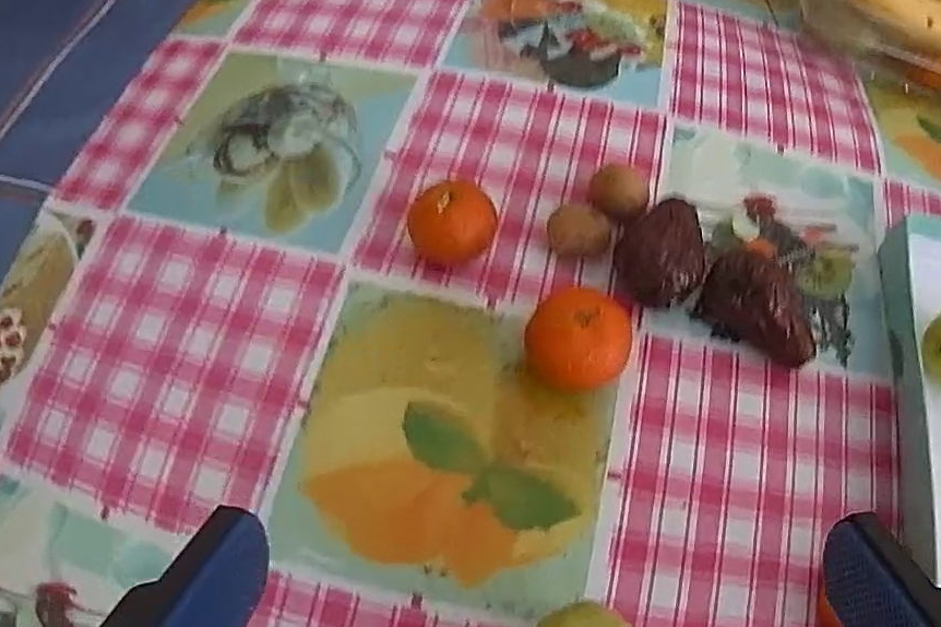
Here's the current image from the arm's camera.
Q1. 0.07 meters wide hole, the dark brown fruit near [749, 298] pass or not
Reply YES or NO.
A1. YES.

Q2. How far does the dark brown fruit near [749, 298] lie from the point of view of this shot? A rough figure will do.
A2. Roughly 10 inches.

